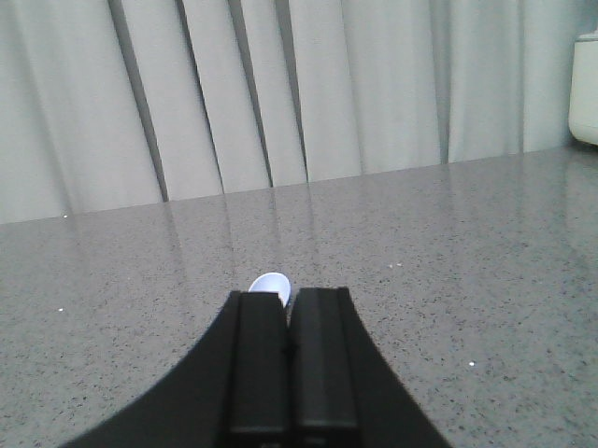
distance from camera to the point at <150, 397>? It's 72 millimeters away.
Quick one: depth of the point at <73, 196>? Estimated at 799 millimeters.
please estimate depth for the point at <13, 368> About 370 millimeters.
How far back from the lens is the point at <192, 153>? 756 millimeters, roughly.
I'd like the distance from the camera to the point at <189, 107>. I'd estimate 732 millimeters.
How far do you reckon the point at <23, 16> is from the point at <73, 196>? roughly 292 millimeters
